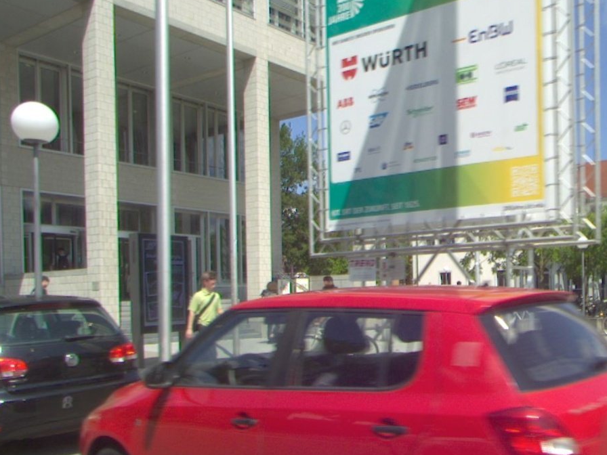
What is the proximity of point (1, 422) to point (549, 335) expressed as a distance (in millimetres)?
4756

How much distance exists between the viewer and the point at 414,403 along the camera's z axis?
4.15 m

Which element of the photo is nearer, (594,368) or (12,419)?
(594,368)

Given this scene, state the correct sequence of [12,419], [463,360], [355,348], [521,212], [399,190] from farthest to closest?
[399,190] → [521,212] → [12,419] → [355,348] → [463,360]

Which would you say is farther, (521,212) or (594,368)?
(521,212)

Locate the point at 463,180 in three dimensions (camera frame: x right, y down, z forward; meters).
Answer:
(1.75, -0.51, 7.18)

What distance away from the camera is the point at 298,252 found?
63.7m

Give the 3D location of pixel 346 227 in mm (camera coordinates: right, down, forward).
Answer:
(545, -4, 8313)

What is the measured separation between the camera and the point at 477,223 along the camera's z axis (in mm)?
7724

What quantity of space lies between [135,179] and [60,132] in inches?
637

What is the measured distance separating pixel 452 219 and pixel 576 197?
4.77ft

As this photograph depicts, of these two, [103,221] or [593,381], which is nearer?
[593,381]

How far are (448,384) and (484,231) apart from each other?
4.56 m

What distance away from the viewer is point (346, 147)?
8401 millimetres

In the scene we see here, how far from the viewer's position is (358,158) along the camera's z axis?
324 inches

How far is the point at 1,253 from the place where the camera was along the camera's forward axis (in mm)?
22966

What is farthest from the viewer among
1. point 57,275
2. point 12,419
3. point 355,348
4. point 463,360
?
point 57,275

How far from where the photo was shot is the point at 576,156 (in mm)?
6258

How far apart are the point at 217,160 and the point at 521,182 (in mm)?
23492

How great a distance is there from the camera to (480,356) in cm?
270

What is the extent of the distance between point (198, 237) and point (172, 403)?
81.2ft

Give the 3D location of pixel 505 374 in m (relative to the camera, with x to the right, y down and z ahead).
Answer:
(0.82, 0.58, 2.59)

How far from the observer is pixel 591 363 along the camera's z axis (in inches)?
133
